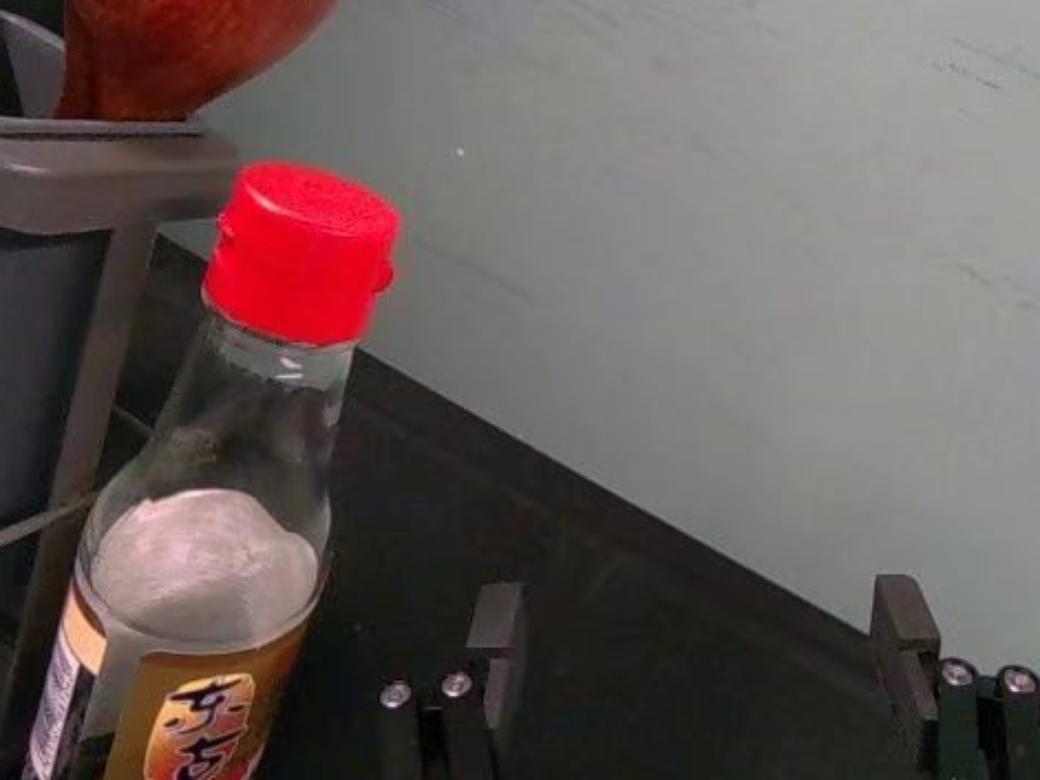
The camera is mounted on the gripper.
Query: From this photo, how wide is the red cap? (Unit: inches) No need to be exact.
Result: 1 inch
